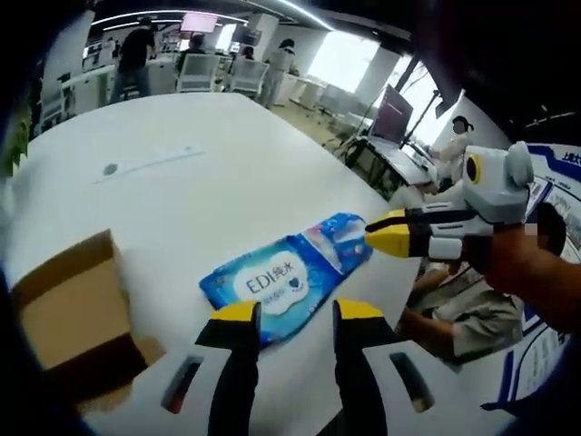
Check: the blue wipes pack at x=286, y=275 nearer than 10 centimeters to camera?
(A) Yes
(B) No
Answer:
(B) No
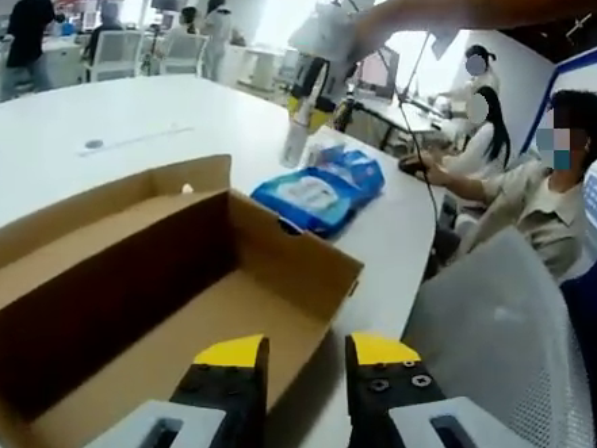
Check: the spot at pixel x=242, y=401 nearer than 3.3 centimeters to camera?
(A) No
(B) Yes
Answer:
(A) No
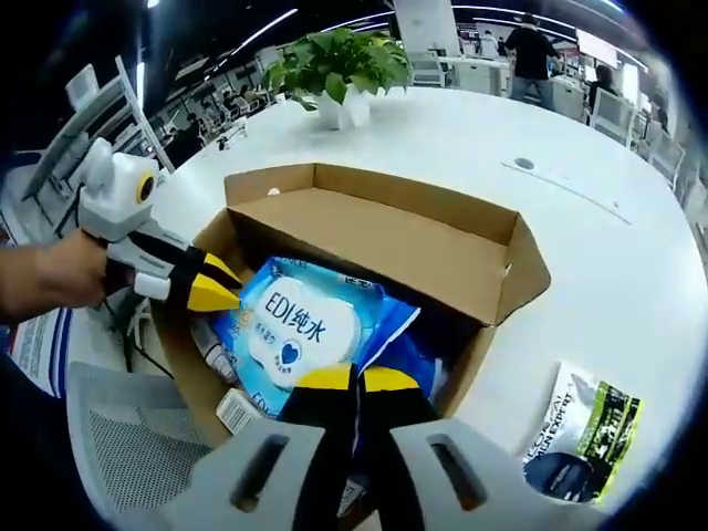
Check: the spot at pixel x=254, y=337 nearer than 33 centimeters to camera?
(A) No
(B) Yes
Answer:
(B) Yes
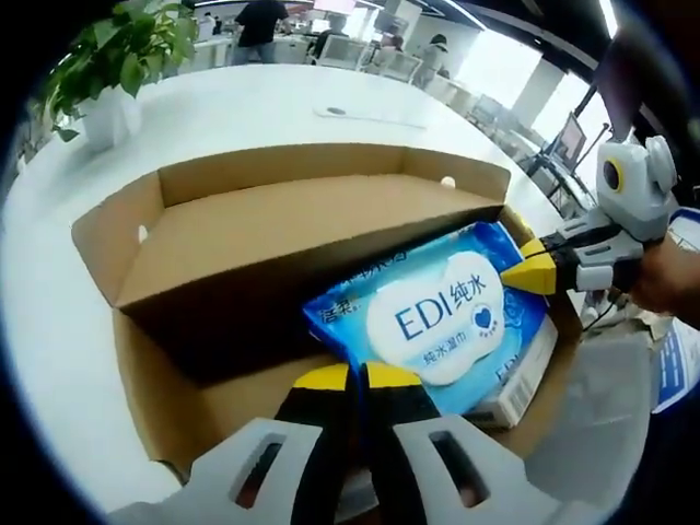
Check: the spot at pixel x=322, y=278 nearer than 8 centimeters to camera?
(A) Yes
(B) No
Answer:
(B) No
